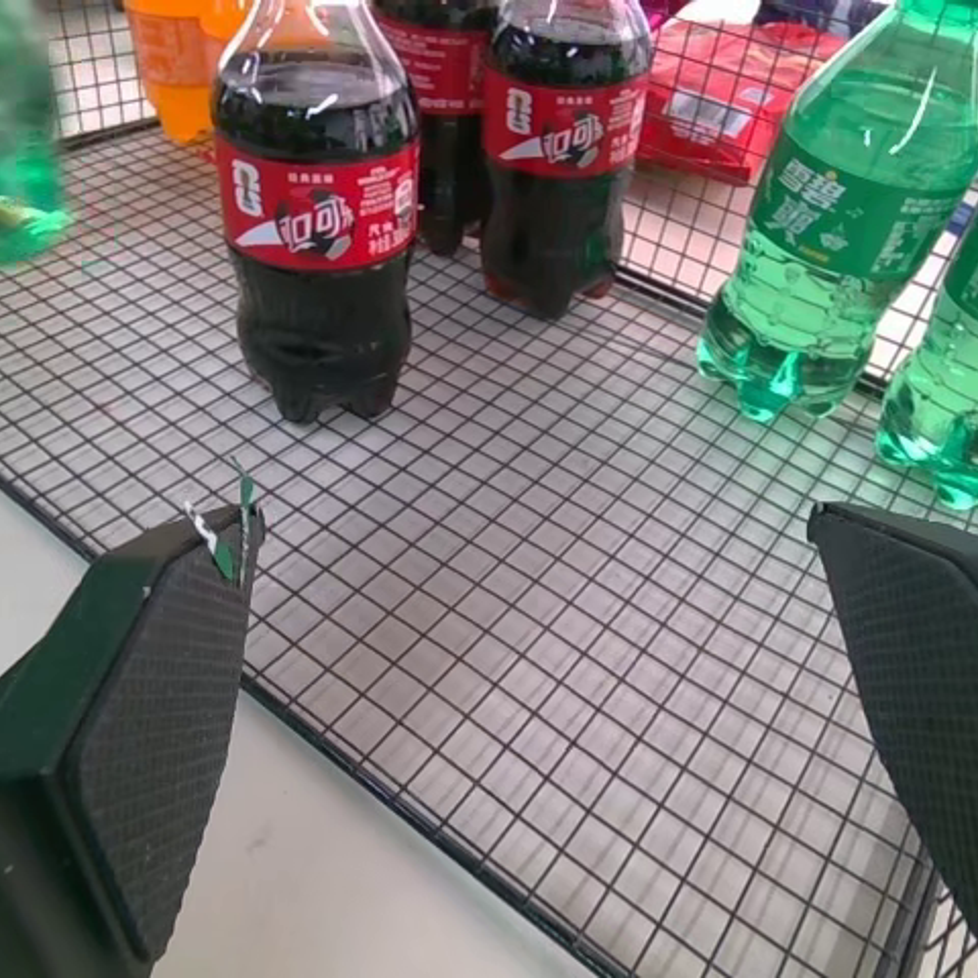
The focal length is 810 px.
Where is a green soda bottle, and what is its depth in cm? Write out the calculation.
Location: (873, 164)
Edge pixels: (775, 150), (932, 241)
Apparent size = √((932 − 775)² + (241 − 150)²) = 181 px
Real size ≈ 5.8 cm
Depth = focal length × real size ÷ apparent size = 810 × 5.8 ÷ 181 = 26.0 cm
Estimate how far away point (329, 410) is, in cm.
30.2
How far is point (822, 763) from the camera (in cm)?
21.5
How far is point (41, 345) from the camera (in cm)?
32.0
